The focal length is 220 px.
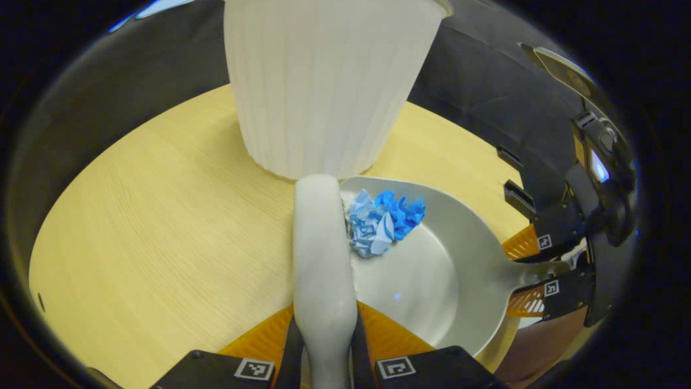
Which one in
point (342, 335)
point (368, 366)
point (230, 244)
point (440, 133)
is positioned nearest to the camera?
point (368, 366)

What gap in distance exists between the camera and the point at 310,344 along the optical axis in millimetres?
91

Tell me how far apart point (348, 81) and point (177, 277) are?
0.853 ft

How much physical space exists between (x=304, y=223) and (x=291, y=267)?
0.262 ft

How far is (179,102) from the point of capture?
1.128ft

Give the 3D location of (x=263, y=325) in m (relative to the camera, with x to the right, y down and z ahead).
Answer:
(-0.047, 0.088, 0.096)

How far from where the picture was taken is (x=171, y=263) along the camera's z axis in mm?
156

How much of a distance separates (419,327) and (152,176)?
41.6cm

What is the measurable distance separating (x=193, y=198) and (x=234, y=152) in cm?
10.4

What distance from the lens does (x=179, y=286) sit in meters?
0.144

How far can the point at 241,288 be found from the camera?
0.537 feet

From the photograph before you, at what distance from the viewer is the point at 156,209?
0.189m

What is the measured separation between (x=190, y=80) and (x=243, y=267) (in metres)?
0.504

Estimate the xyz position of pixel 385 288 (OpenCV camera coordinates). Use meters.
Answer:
(0.041, 0.104, 0.187)

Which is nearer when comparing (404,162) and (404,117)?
(404,162)

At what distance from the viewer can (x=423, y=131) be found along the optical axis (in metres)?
0.417

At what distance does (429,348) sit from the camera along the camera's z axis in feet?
0.235

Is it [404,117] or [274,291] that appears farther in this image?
[404,117]

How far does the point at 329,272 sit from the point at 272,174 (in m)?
0.188

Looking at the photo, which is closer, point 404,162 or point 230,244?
point 230,244

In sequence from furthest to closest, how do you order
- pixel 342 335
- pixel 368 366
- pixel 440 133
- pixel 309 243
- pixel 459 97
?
pixel 459 97 > pixel 440 133 > pixel 309 243 > pixel 342 335 > pixel 368 366

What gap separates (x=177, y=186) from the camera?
21.9cm

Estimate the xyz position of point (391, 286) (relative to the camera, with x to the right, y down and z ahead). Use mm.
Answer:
(48, 102, 189)
